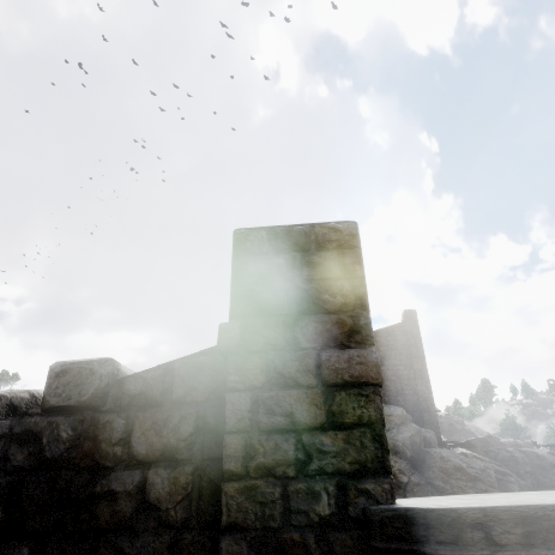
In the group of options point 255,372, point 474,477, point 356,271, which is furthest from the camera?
point 474,477

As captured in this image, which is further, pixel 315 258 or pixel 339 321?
pixel 315 258

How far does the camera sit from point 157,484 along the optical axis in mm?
3345

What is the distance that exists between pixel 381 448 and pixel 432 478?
2584 centimetres

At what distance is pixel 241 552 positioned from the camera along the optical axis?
2769 millimetres

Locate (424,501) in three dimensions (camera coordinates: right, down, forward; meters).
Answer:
(1.14, 1.73, 2.86)

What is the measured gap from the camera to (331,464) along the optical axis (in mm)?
2918

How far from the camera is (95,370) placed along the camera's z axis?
388 centimetres

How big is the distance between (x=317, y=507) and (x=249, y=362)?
1230 millimetres

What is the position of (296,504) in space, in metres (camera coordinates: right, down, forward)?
(0.15, 1.68, 2.84)

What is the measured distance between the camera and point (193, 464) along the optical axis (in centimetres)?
336

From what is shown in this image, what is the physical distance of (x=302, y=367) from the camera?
10.8ft

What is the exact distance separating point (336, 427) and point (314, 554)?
0.85m

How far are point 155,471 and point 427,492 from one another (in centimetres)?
2540

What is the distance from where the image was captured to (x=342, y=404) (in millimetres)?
3100

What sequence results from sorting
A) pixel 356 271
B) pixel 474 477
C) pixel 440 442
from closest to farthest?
1. pixel 356 271
2. pixel 474 477
3. pixel 440 442

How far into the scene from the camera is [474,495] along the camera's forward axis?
135 inches

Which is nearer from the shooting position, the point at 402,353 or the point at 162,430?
the point at 162,430

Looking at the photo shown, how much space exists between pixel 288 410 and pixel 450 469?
2620 cm

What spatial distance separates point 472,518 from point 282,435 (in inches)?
58.1

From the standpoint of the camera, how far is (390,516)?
247cm

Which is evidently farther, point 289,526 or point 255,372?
point 255,372

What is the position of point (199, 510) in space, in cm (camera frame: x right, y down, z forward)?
(-62, 190, 319)
